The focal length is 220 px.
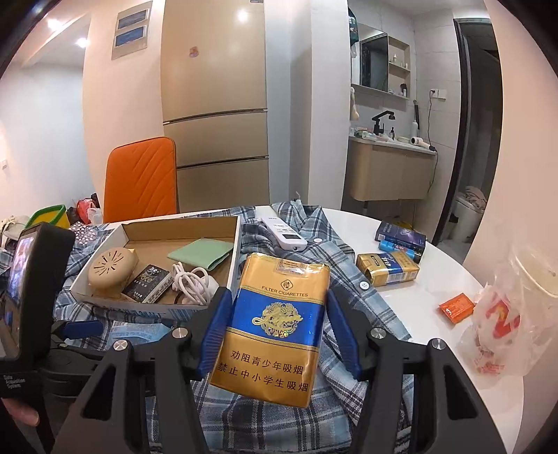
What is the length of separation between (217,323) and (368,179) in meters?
1.405

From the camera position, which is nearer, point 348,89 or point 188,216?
point 188,216

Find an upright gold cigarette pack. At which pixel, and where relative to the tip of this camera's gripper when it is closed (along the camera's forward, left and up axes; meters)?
(275, 324), offset (-0.024, 0.003, -0.010)

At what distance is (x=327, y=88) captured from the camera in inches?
37.87

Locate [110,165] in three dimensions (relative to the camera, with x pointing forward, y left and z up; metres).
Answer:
(0.570, 0.616, 0.255)

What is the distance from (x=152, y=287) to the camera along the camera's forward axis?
231 millimetres

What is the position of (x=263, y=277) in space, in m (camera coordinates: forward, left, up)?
(0.125, 0.009, -0.025)

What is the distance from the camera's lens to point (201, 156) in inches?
38.30

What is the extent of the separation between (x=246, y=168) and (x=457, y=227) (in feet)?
6.683

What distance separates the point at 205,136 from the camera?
924mm

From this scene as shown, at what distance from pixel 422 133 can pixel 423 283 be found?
1900 mm

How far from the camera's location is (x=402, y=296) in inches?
9.75

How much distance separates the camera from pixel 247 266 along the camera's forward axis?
0.430 feet

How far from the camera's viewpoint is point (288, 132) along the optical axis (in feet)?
4.881

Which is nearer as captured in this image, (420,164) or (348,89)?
(348,89)

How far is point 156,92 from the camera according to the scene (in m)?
1.089

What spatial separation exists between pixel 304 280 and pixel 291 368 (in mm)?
51

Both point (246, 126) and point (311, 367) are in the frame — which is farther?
point (246, 126)
